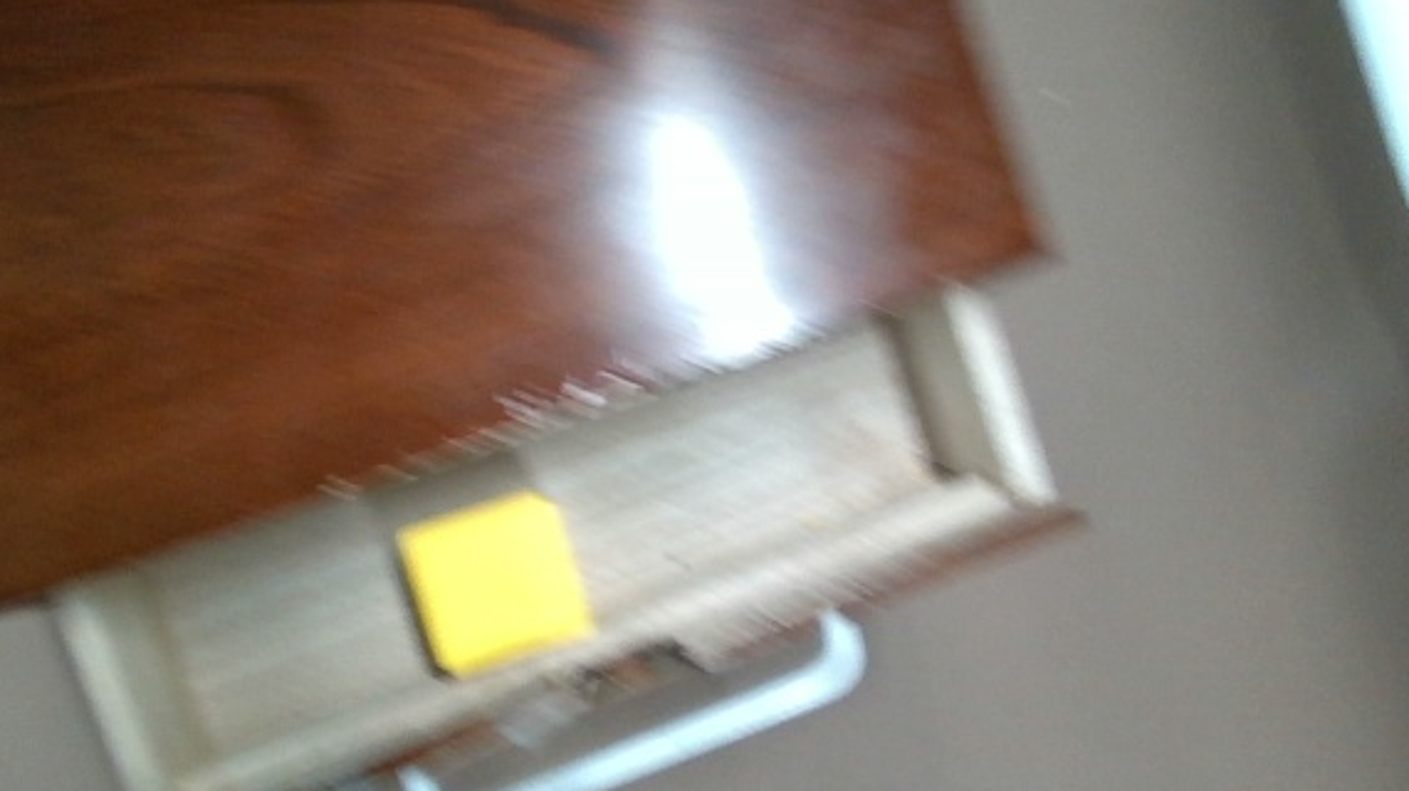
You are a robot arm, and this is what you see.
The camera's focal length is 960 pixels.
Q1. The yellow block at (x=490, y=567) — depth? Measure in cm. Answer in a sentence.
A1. The camera sees the yellow block at (x=490, y=567) at a depth of 36.4 centimetres.

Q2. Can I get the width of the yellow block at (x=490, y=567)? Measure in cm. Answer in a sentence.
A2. The span of the yellow block at (x=490, y=567) from edge to edge is 6.0 centimetres.

